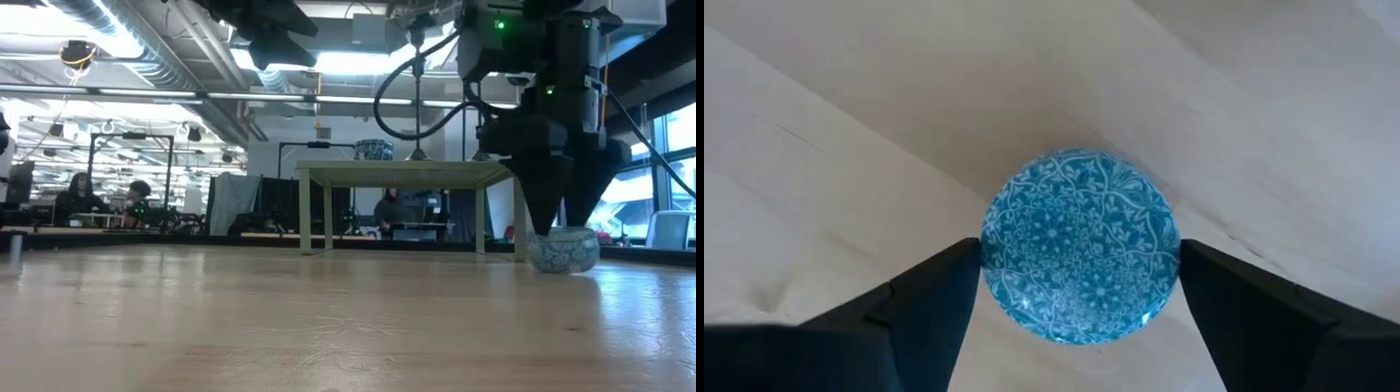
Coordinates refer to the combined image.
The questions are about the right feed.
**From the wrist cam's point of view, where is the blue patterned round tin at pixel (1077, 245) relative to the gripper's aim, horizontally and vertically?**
0.2 cm left; 0.5 cm up

